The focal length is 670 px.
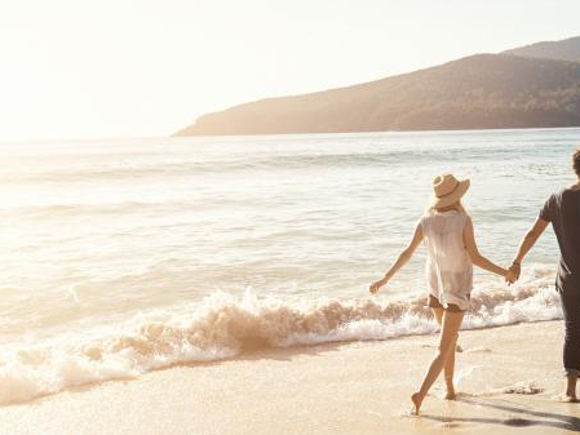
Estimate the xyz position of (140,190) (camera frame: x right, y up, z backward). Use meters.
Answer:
(-6.91, 1.26, -32.96)

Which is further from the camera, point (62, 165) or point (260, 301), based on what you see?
point (62, 165)

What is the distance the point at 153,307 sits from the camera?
11.0 meters

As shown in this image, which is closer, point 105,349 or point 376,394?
point 376,394

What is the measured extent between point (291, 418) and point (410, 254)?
184 centimetres

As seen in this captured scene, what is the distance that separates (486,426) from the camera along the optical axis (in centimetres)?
515

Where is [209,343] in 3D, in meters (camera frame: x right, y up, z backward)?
(-0.95, -1.56, -8.43)

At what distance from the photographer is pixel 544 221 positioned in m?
5.68

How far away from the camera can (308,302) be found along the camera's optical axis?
9.36 metres

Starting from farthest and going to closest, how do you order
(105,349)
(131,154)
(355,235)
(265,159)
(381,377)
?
(131,154)
(265,159)
(355,235)
(105,349)
(381,377)

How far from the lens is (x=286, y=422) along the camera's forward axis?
18.7 feet

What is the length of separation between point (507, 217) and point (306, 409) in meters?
14.9

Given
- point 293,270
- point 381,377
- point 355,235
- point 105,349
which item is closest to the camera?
point 381,377

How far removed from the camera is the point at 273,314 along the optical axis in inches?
345

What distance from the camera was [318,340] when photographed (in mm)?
8678

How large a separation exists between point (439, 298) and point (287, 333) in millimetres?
3298

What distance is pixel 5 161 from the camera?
218 ft

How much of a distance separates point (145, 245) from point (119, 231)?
3.13 m

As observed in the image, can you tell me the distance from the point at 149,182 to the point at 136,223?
16327 millimetres

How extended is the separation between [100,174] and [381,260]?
31974 mm

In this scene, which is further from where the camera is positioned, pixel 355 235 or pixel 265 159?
pixel 265 159

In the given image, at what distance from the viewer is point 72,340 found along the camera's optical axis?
29.5 feet

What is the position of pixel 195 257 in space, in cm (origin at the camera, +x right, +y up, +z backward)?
(-200, -89, -1508)
